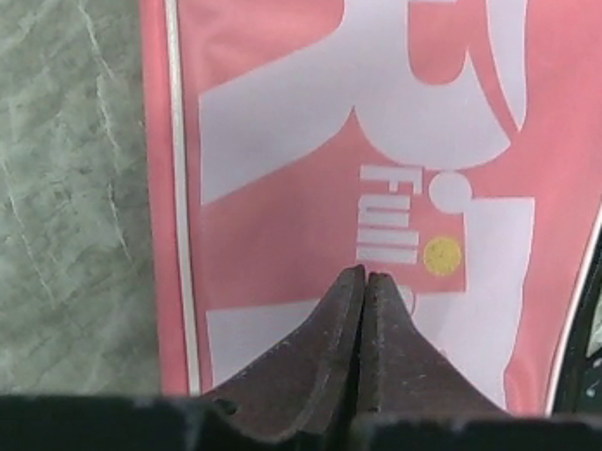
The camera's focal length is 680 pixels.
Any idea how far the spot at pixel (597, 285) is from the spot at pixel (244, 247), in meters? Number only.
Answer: 0.157
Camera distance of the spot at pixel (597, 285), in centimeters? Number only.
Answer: 27.3
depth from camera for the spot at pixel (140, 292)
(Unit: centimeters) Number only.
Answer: 20.9
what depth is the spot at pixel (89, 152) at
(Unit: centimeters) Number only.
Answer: 19.8
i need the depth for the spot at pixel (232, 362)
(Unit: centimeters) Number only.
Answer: 21.2
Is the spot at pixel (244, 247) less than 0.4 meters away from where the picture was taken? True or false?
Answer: true
